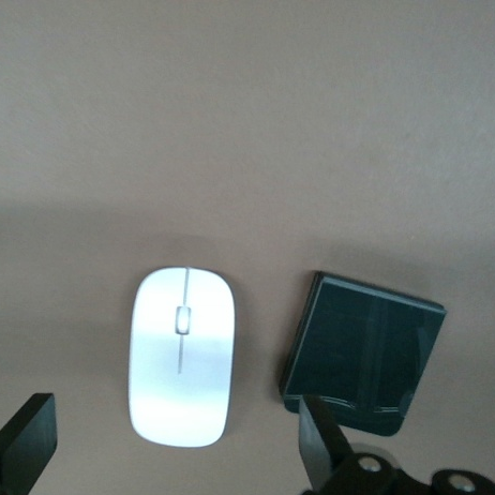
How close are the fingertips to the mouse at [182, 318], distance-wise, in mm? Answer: 67 millimetres.
